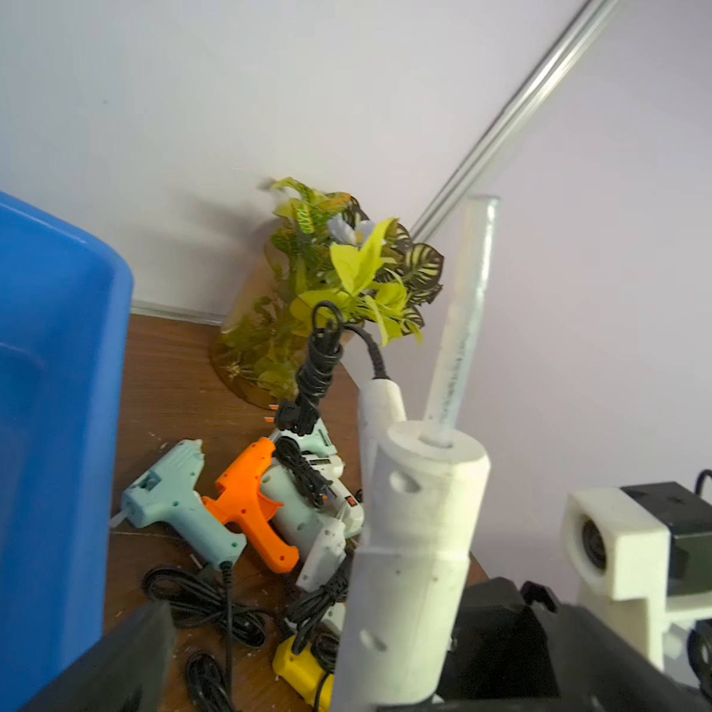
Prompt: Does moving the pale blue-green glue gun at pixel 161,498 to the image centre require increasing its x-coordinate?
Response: yes

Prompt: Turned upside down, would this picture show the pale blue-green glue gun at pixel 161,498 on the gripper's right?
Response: yes

